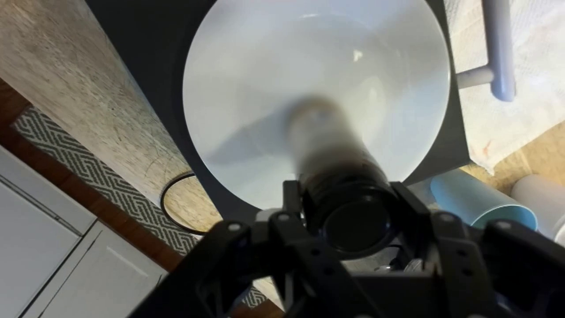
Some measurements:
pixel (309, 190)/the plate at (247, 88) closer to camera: pixel (309, 190)
